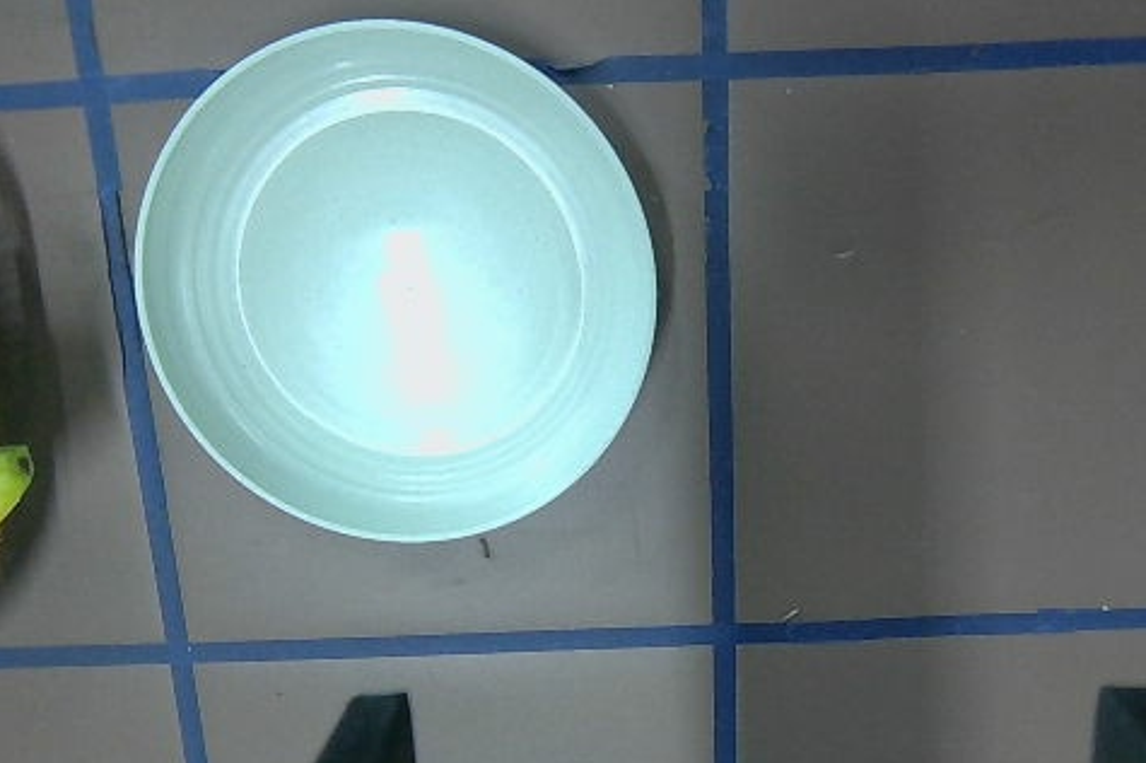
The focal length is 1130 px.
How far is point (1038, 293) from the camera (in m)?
0.455
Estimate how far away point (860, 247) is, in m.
0.450
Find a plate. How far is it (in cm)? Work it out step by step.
Pixel: (396, 274)
Edges: (136, 280), (655, 280)
Apparent span = 655 - 136 = 519 px
Physical span ~ 19.6 cm
Depth = focal length * physical span / apparent span = 1130 * 19.6 / 519 = 42.7 cm
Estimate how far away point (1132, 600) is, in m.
0.491
